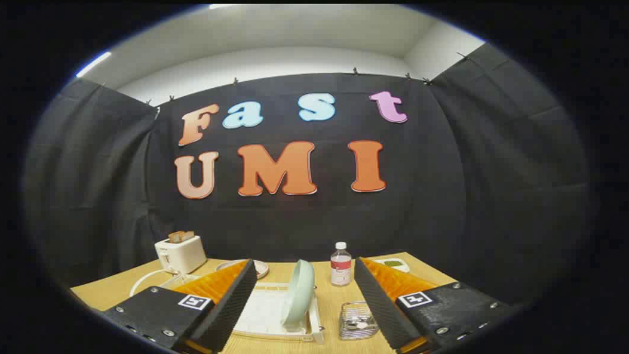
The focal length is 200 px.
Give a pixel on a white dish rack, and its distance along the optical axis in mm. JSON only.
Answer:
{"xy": [270, 318], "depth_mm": 324}

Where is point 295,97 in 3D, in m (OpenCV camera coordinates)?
(-0.080, -0.436, 0.853)

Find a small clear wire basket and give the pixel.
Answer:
(356, 321)

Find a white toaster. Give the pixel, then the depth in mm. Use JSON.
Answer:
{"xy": [181, 252], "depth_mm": 513}

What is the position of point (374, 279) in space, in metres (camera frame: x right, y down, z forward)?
(0.037, 0.068, 0.097)

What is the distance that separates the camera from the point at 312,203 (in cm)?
78.3

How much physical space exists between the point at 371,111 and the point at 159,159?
112.9 centimetres

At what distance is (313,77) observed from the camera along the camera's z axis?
0.869 m

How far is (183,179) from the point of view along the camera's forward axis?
2.688ft

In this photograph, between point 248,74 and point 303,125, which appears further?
point 248,74

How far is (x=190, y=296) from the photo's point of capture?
61 mm

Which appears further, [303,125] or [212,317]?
[303,125]

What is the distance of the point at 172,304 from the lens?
50mm

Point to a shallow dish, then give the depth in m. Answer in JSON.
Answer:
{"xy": [261, 266], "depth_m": 0.642}

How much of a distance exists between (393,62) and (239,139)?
3.623 feet

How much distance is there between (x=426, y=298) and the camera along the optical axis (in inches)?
2.38

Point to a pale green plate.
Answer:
[297, 292]

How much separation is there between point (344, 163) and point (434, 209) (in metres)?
0.479

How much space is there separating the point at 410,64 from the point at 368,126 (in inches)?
30.99

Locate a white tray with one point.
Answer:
(394, 264)

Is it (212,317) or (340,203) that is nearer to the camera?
(212,317)

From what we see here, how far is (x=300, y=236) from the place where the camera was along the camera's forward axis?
30.20 inches

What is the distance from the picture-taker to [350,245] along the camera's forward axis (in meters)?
0.759
